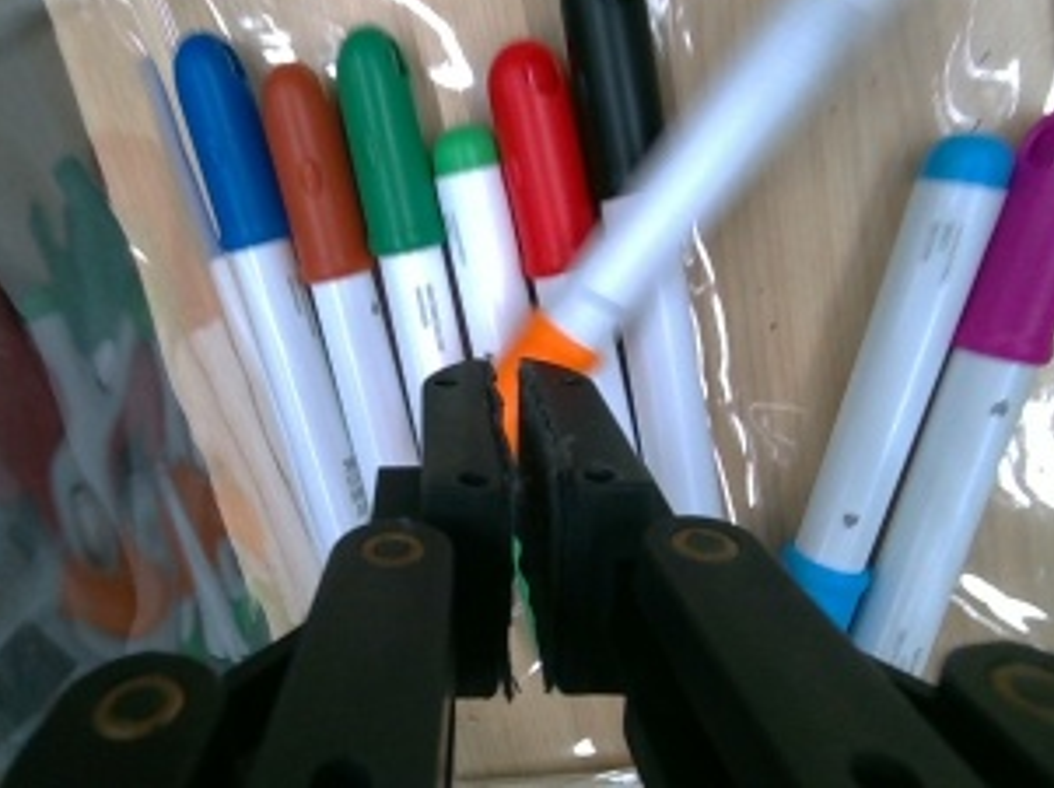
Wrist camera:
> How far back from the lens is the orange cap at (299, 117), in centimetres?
~15.8 centimetres
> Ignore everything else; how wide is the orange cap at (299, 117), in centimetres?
~1.6 centimetres
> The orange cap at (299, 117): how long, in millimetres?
~45 millimetres
